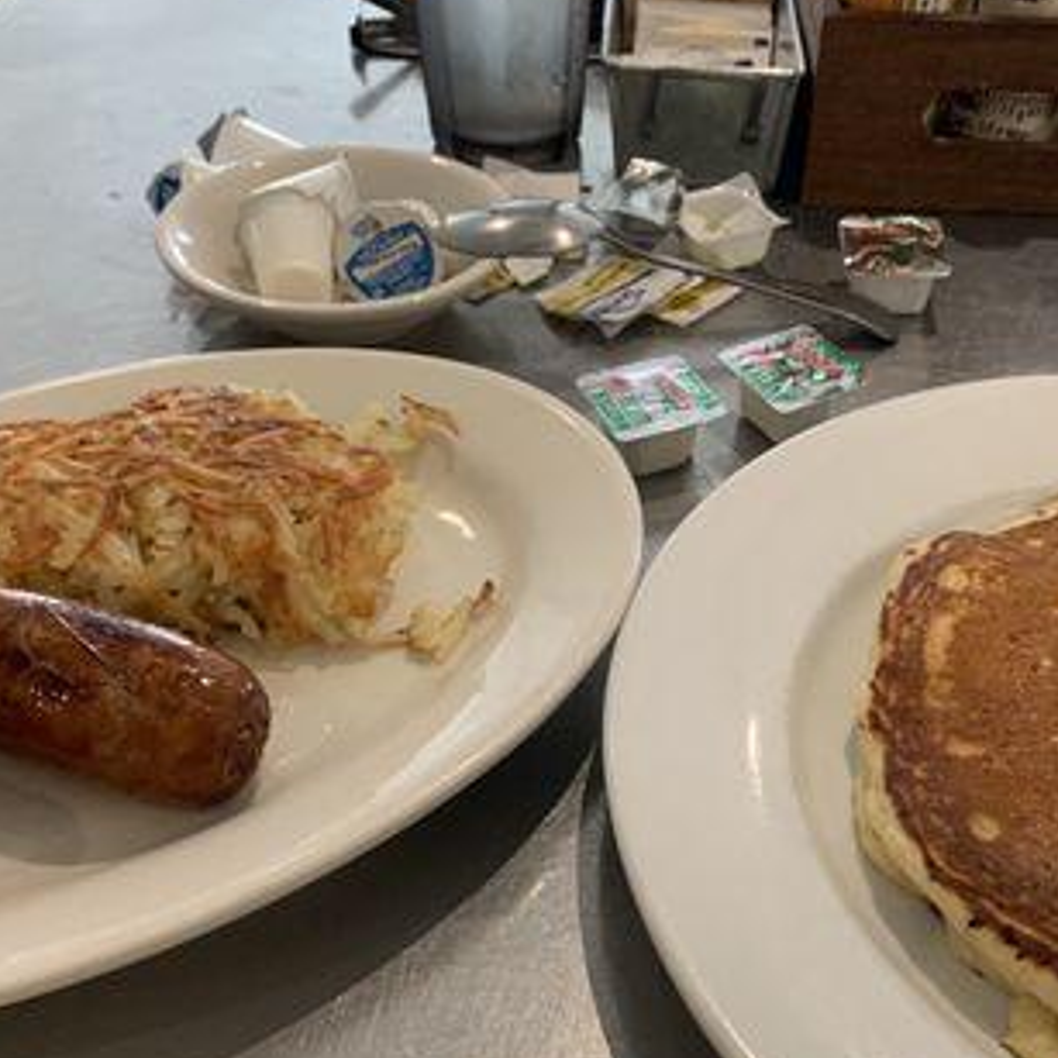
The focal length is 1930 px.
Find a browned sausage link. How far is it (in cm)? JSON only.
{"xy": [74, 690], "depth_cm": 47.3}
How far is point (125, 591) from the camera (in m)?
0.53
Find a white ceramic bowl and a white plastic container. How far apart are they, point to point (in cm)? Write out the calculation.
White ceramic bowl: pixel (318, 322), depth ≈ 62.7 cm
White plastic container: pixel (298, 232), depth ≈ 64.6 cm
Offset in the image plane ≈ 3.5 cm
Depth offset = 64.6 − 62.7 = 1.9 cm
Distance = √(offset in the image plane² + depth offset²) = √(3.5² + 1.9²) = 4.0 cm
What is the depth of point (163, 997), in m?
0.46
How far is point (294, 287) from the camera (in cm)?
64.0
